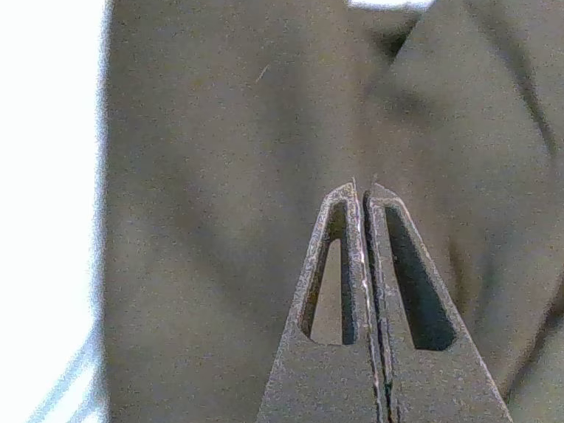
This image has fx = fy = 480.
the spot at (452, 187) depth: 10.3 inches
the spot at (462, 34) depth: 9.9 inches
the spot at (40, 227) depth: 9.3 inches
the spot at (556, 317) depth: 9.2 inches
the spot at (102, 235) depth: 9.1 inches
